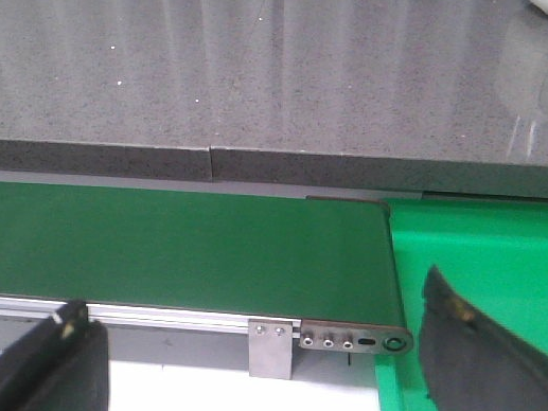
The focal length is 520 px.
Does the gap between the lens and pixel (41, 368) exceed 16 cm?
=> no
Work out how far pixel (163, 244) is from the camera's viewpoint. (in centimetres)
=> Estimated at 45.0 cm.
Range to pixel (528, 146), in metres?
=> It's about 0.547 m away.
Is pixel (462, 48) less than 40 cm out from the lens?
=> no
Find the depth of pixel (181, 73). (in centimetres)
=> Maybe 69.4 cm.
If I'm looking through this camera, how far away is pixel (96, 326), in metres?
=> About 0.110 m from the camera.
